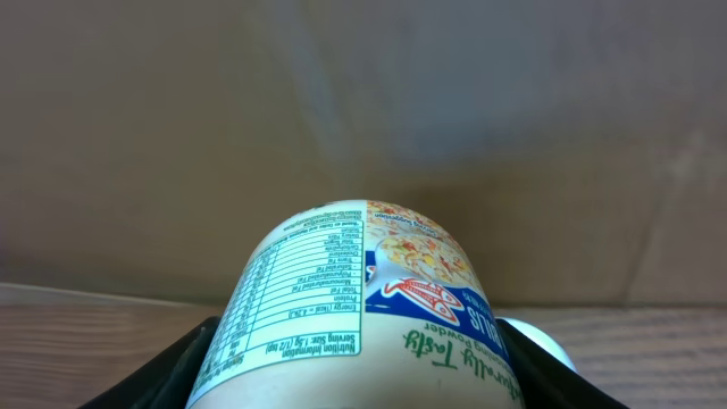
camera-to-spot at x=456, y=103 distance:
14 cm
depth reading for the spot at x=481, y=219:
18 cm
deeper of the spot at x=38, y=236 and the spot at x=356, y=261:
the spot at x=38, y=236
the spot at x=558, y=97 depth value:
13 cm
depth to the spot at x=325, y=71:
14 cm
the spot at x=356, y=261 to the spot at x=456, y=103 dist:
9 cm
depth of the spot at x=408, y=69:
13 cm
